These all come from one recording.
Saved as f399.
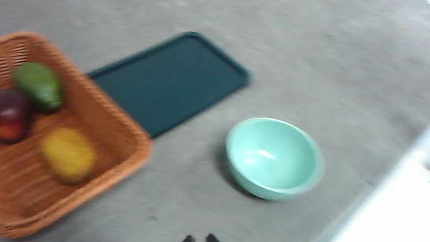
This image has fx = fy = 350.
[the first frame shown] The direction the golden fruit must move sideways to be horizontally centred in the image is right.
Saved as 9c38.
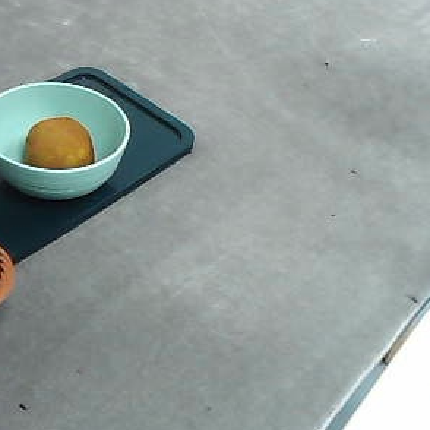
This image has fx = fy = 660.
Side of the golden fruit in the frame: left.
